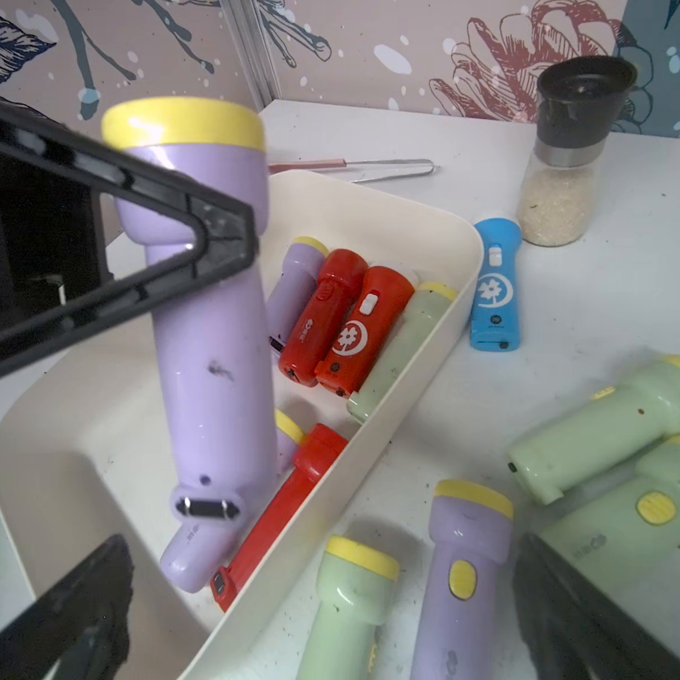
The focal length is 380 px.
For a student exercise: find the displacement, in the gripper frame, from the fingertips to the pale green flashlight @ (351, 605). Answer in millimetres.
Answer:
Head 14 mm to the right, 127 mm down and 62 mm forward.
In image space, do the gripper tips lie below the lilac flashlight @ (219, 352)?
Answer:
Yes.
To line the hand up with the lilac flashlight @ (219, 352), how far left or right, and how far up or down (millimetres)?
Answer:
That's 29 mm to the left and 38 mm up.
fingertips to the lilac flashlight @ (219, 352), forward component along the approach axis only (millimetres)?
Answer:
Estimated 27 mm.
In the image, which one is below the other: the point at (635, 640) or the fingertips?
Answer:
The point at (635, 640) appears below the fingertips in the image.
